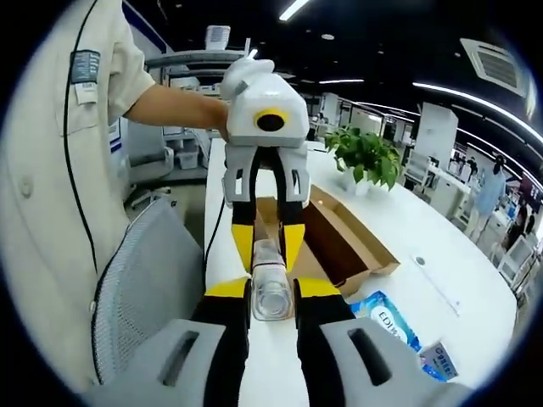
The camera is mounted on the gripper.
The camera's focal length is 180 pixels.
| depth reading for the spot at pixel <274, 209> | 493 millimetres |
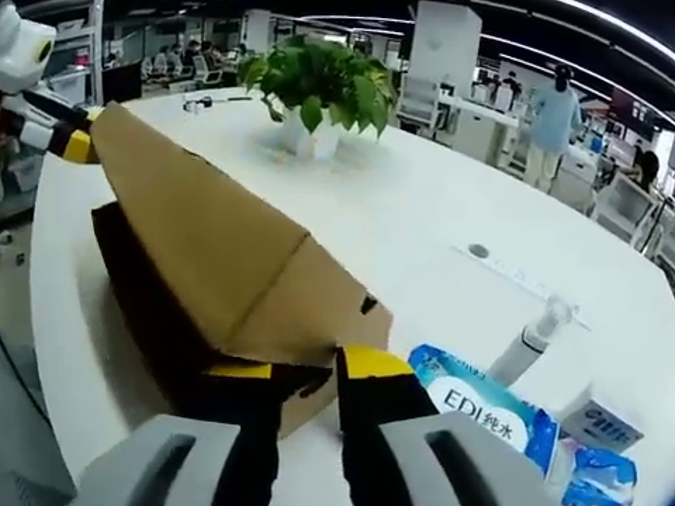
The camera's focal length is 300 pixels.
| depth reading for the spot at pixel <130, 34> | 3830 millimetres |
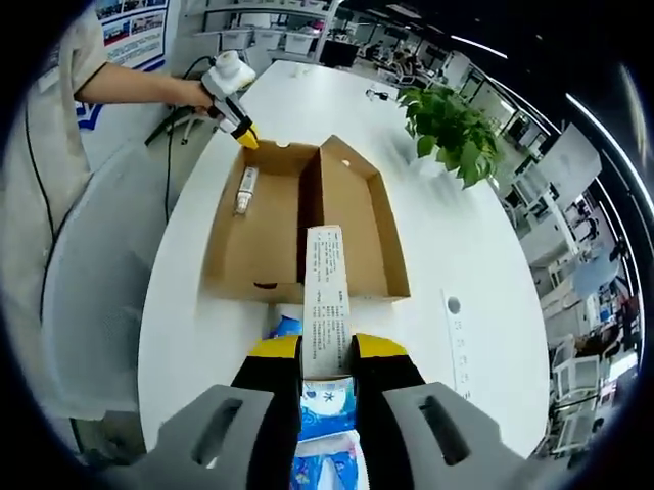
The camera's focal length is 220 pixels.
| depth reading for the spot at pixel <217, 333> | 268 millimetres |
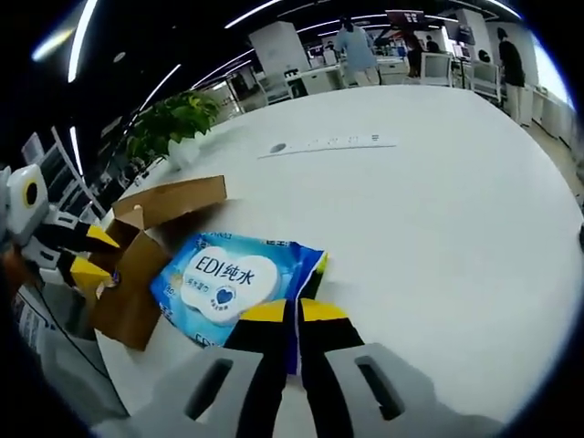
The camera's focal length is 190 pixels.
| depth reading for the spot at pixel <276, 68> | 4233 millimetres |
